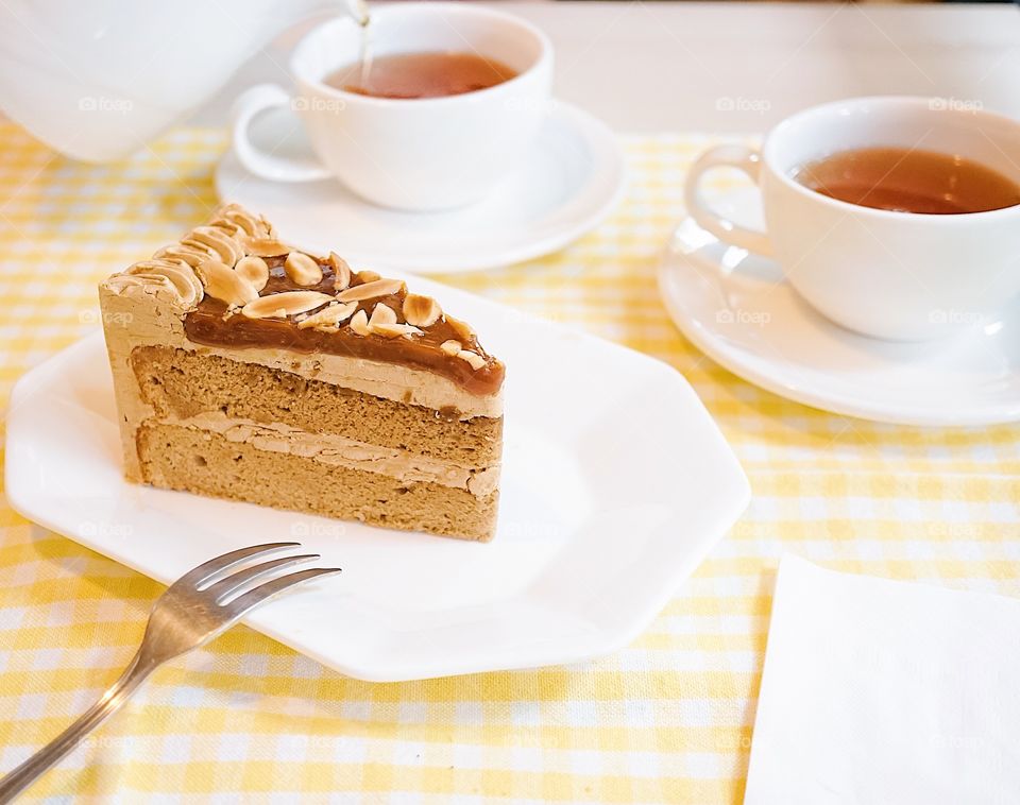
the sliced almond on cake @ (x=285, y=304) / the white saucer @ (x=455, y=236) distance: 12.9 cm.
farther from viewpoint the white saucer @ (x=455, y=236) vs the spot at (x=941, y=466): The white saucer @ (x=455, y=236).
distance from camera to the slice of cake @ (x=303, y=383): 41.8 cm.
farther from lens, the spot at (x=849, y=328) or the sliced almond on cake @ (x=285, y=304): The spot at (x=849, y=328).
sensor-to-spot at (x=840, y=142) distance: 48.8 cm.
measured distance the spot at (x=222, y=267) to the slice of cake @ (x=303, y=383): 3.8 cm.
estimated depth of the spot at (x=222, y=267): 41.8 cm.
